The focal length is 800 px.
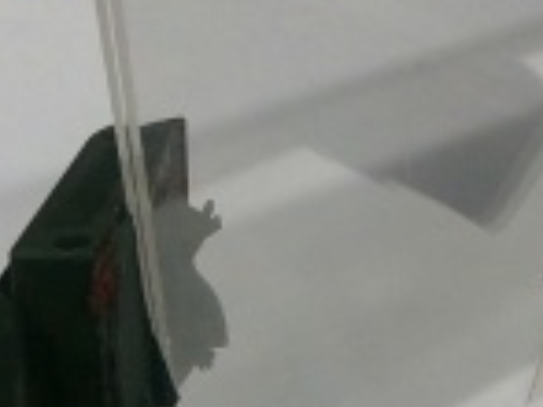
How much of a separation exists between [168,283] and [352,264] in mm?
27

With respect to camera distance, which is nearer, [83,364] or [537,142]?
[83,364]

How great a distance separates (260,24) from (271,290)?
0.115 ft

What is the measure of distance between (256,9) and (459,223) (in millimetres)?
52

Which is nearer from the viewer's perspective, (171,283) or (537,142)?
(171,283)

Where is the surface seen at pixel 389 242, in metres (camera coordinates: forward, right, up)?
(0.110, 0.016, -0.005)

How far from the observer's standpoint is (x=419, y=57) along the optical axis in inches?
3.68

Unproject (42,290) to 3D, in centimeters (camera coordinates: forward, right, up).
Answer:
(7.2, -2.0, -0.7)

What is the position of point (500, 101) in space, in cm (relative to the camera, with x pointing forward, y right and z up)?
(10.4, 3.0, 1.3)

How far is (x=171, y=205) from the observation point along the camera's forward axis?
8.7 cm

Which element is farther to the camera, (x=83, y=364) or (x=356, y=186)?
(x=356, y=186)

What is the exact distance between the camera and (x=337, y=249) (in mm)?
103

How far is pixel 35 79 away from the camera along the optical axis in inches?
11.33

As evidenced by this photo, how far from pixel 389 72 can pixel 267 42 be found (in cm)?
1.7

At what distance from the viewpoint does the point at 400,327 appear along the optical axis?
0.128 m

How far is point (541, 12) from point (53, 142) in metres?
0.200

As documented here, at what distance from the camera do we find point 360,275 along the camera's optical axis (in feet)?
0.362

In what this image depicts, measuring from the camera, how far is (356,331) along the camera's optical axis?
120 mm

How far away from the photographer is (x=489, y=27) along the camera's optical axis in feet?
0.316

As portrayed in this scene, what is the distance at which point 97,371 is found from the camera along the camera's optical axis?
0.073 meters
